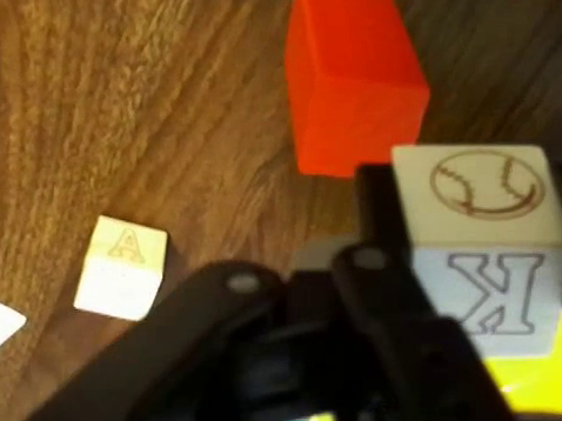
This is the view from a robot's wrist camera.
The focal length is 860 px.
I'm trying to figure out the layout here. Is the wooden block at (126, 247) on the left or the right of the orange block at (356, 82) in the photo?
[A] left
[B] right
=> A
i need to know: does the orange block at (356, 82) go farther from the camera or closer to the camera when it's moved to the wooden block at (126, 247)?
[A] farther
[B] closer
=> A
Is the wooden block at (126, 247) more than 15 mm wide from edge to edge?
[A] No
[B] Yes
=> B
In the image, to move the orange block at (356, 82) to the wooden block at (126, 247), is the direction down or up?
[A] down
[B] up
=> A
